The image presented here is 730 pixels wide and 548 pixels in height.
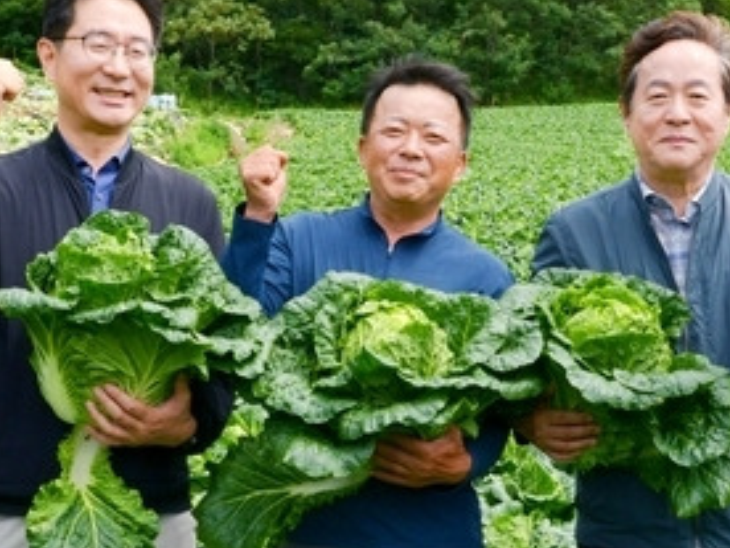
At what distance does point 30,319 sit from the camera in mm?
3116

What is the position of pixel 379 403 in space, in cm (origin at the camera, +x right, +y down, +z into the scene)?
(4, 32, 308)

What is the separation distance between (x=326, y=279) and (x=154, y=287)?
1.49 feet

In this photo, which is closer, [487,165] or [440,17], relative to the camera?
[487,165]

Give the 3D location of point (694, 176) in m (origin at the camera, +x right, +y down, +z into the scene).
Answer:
(0.90, -0.27, 3.46)

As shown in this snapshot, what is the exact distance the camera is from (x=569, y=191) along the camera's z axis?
19.6 metres

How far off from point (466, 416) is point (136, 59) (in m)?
1.33

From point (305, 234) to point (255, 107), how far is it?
43.7 m

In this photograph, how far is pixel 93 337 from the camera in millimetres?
3067

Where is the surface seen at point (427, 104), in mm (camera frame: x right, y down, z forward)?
(171, -462, 3494)

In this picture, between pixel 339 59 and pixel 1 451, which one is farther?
pixel 339 59

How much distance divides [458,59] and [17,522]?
46.1 meters

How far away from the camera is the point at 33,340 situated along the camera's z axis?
320 cm

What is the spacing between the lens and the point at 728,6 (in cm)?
5549

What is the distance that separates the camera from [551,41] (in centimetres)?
4966

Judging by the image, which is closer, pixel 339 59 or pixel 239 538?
pixel 239 538

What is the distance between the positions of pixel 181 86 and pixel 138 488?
4367 cm

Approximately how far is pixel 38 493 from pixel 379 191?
1.21 metres

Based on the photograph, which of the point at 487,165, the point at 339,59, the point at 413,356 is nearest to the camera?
the point at 413,356

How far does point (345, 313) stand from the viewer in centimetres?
320

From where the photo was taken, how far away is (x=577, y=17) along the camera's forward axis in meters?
49.7

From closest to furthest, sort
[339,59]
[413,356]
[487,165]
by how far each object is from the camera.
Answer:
[413,356]
[487,165]
[339,59]

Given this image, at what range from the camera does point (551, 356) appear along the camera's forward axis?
10.3 feet
